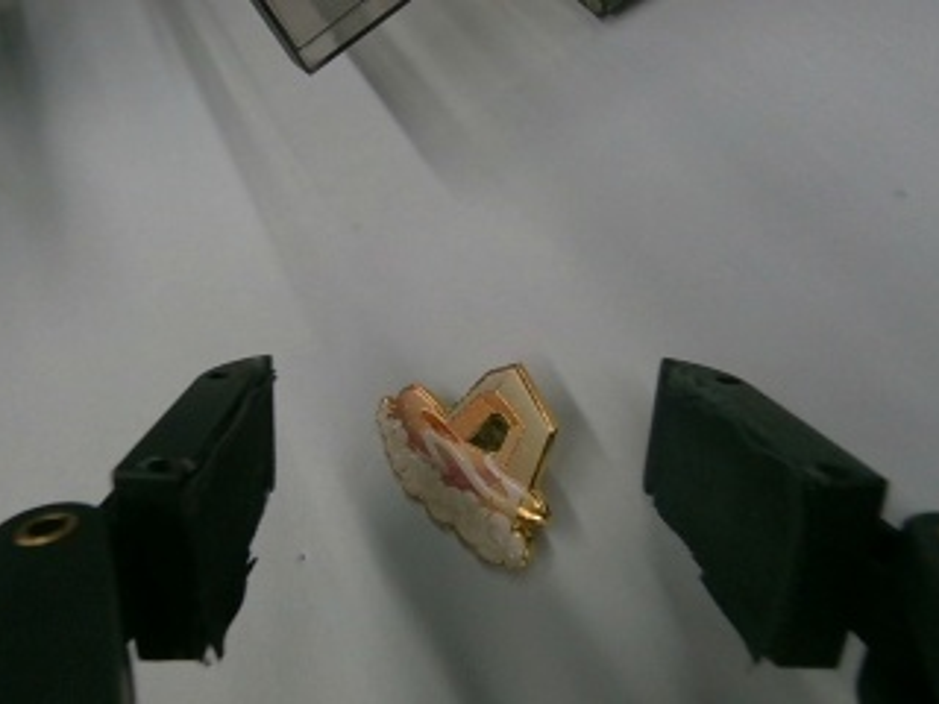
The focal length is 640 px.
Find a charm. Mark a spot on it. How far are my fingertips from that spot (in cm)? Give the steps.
Where the fingertips would meet: pixel (448, 389), depth ≈ 11.2 cm
Charm: pixel (465, 453), depth ≈ 10.9 cm
Ahead = object depth - fingertip depth = 10.9 - 11.2 = -0.3 cm
Right of the fingertips ≈ 0.3 cm
Down from the fingertips ≈ 1.1 cm
Total distance = √(ahead² + right² + down²) = √((-0.3)² + 0.3² + 1.1²) = 1.2 cm
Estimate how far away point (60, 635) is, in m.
0.052
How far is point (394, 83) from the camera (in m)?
0.162
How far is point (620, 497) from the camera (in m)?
0.106
